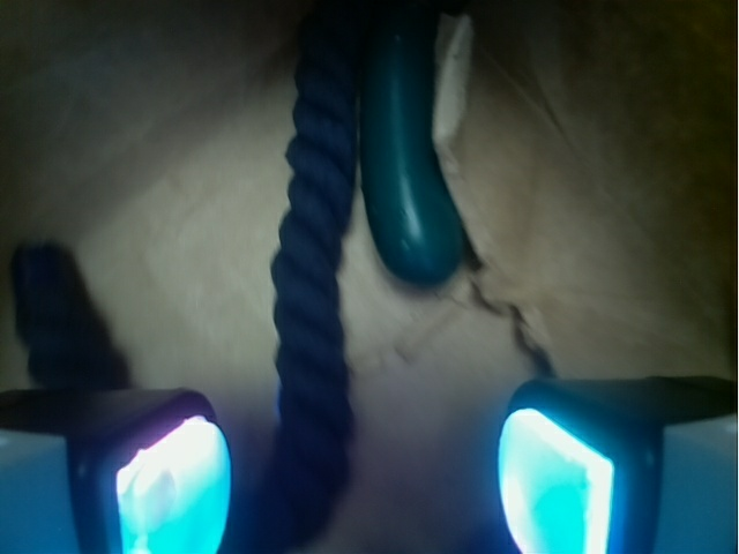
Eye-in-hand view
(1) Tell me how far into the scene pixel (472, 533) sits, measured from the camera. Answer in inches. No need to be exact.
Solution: 4 inches
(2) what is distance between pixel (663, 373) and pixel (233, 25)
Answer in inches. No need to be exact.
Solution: 6 inches
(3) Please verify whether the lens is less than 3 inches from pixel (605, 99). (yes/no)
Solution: no
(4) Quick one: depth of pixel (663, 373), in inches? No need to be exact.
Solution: 4 inches
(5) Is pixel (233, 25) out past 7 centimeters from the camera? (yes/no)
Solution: yes
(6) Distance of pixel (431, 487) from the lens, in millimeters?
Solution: 97 millimeters
